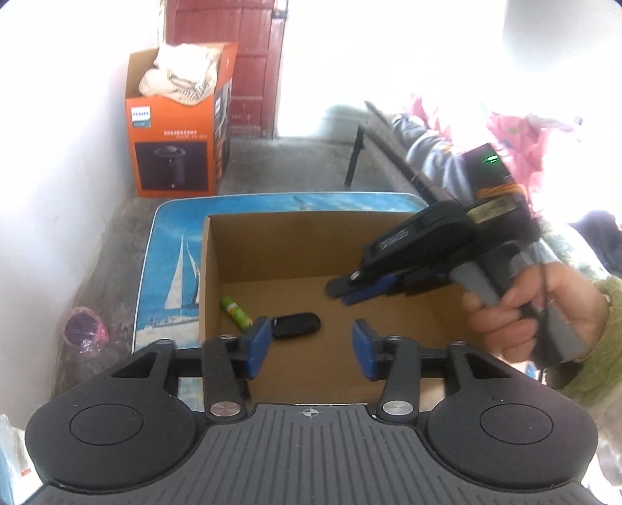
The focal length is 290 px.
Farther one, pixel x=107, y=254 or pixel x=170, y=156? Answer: Pixel x=170, y=156.
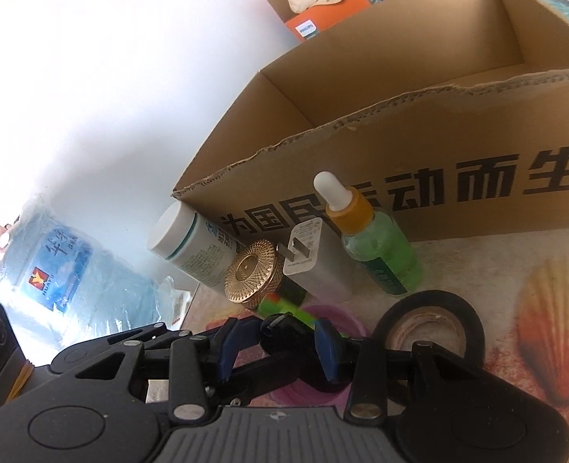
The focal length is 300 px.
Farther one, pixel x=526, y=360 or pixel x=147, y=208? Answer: Pixel x=147, y=208.
